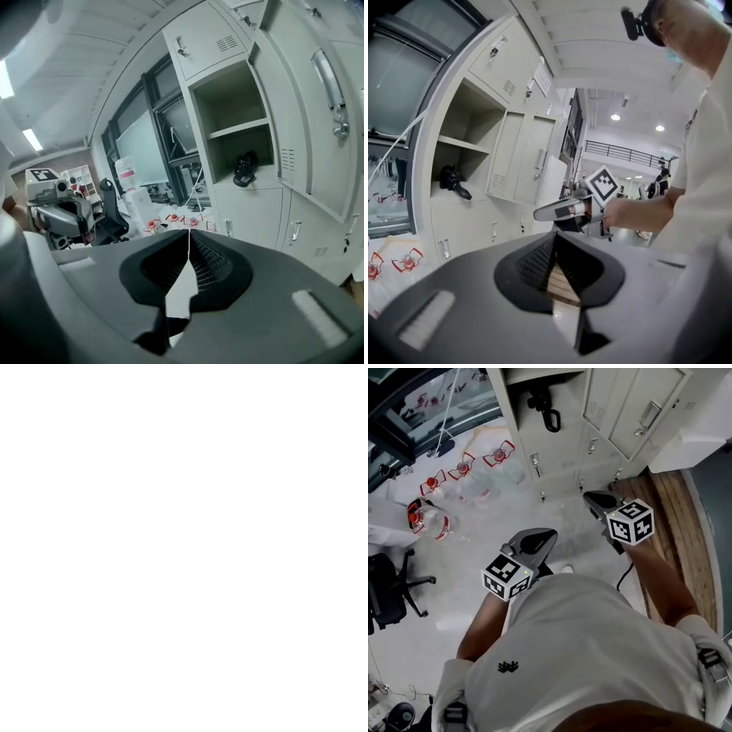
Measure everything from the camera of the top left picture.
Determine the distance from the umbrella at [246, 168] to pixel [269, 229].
27.7 centimeters

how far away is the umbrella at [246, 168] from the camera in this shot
38.9 centimeters

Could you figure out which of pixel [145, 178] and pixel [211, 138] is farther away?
pixel [145, 178]

